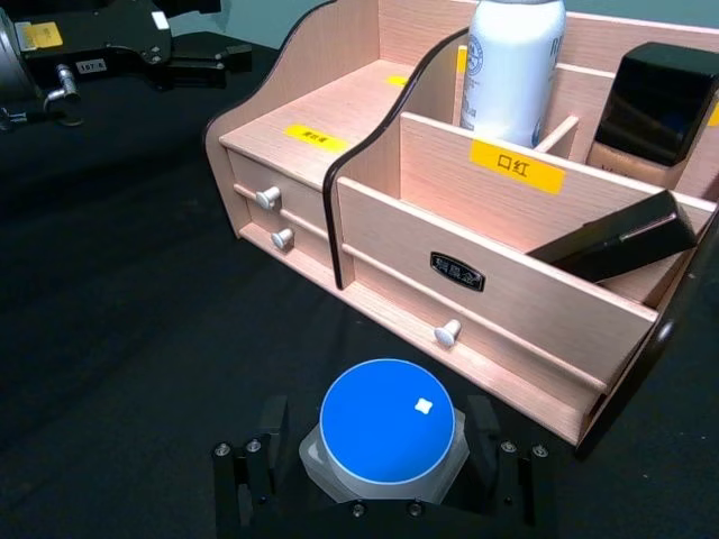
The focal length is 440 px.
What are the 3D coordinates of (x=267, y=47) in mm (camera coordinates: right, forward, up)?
(-139, 695, 351)

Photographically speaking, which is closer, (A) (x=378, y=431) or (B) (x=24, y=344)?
(A) (x=378, y=431)

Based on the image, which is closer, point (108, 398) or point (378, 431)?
point (378, 431)

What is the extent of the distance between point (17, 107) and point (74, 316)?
6.77 inches

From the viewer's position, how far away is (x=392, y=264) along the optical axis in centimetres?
24.3

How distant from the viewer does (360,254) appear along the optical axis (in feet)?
0.847

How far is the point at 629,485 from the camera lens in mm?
204

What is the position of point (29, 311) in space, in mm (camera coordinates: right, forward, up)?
(-230, 310, -30)

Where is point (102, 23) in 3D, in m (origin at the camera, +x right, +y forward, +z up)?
(-0.180, 0.312, 0.176)

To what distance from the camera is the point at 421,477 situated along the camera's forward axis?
0.531 feet

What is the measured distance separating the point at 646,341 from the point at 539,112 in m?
0.130

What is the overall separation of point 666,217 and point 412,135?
0.137m

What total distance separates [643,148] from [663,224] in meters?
0.052

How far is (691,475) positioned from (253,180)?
292 mm

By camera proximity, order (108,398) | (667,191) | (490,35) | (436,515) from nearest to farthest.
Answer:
(436,515)
(667,191)
(490,35)
(108,398)

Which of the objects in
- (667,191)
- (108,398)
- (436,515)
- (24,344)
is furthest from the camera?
(24,344)

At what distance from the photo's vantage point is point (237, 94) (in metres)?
0.567

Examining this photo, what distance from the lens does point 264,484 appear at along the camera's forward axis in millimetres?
124

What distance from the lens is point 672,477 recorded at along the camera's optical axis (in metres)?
0.205

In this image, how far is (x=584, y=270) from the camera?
0.629 ft

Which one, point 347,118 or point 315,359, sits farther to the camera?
point 347,118

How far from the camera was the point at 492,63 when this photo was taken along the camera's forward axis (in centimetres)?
20.8

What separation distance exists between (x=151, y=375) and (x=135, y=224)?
165 mm
